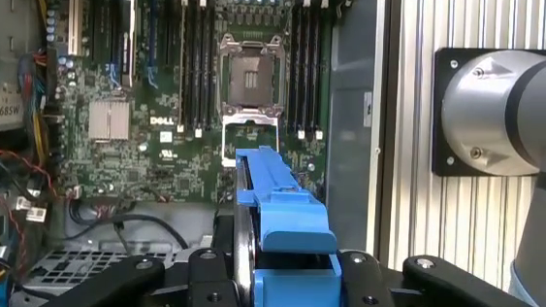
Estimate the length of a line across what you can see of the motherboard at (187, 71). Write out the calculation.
Physical size ≈ 30.6 cm
Edge pixels: (56, 70), (328, 73)
Size in the image = √((328 - 56)² + (73 - 70)²) = 272 px
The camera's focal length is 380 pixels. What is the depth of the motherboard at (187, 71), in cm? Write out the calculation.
Distance from the camera = focal length × physical size / size in the image = 380 × 30.6 / 272 = 42.8 cm
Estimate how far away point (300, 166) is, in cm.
44.7
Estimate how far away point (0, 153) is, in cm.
34.9
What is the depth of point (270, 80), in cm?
43.9
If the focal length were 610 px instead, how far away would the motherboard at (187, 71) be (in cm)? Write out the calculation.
Distance from the camera = focal length × physical size / size in the image = 610 × 30.6 / 272 = 68.6 cm
